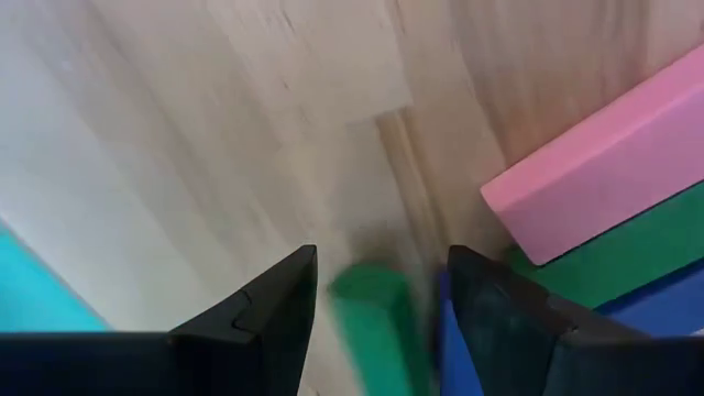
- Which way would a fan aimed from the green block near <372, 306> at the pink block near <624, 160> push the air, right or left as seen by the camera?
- right
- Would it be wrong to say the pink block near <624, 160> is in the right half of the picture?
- no
